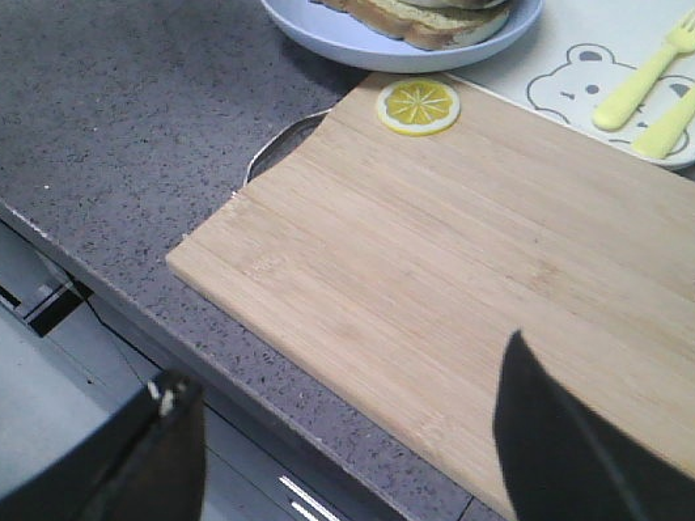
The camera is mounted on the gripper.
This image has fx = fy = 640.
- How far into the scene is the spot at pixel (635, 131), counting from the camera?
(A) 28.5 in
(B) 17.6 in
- B
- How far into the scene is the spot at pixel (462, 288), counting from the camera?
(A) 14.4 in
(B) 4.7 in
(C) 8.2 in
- A
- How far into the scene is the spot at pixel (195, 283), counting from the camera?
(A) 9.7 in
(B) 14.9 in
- B
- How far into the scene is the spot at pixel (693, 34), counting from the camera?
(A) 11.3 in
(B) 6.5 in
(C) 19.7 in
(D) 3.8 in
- C
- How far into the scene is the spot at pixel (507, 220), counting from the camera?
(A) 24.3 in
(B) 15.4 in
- B
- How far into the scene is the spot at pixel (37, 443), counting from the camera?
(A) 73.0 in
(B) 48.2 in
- B
